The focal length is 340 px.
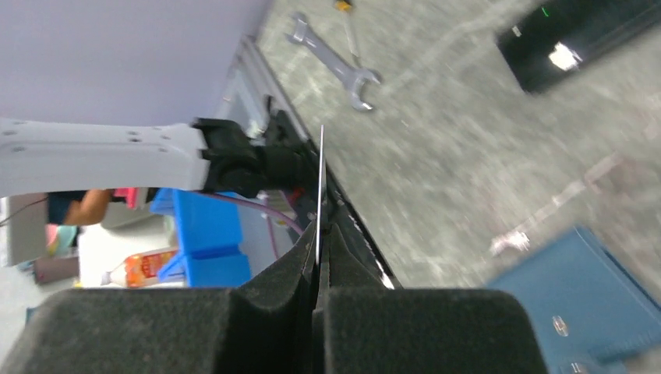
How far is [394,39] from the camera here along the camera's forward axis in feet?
1.177

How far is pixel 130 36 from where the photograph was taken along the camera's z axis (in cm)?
53.2

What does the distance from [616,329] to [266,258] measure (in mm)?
468

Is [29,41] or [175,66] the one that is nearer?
[29,41]

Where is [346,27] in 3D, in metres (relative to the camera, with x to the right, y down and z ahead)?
(0.012, -0.194, 0.414)

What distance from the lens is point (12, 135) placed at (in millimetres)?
280

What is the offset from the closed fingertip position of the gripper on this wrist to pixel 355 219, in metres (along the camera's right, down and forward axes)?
(0.028, 0.022, 0.261)

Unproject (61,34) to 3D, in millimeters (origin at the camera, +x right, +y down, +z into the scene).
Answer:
(-402, -220, 489)

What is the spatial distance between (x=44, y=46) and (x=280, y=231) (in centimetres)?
44.0

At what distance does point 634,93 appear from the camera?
0.211 metres

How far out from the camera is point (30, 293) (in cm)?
234.4

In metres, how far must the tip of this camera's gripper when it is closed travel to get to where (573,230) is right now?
0.184

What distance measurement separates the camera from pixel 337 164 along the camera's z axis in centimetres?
43.2

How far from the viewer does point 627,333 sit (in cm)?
20.3

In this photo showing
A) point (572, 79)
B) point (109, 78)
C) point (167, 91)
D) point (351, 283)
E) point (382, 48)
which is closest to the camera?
point (351, 283)

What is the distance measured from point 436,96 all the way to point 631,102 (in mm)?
146

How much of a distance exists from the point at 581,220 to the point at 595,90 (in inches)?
3.51

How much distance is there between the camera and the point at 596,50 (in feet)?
0.715

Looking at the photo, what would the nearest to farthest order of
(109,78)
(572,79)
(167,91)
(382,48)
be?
1. (572,79)
2. (382,48)
3. (109,78)
4. (167,91)

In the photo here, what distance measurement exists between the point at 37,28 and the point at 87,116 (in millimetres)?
163

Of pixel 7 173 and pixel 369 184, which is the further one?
pixel 369 184

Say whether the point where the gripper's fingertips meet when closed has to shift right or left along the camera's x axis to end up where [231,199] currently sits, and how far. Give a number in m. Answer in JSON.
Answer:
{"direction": "left", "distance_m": 0.123}

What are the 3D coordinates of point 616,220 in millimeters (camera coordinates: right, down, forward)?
(184, 23, 219)

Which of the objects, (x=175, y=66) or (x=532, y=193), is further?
(x=175, y=66)

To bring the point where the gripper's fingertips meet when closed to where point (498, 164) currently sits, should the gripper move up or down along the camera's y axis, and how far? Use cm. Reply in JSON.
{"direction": "up", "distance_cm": 3.6}

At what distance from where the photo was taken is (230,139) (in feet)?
1.306

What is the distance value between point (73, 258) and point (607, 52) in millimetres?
3185
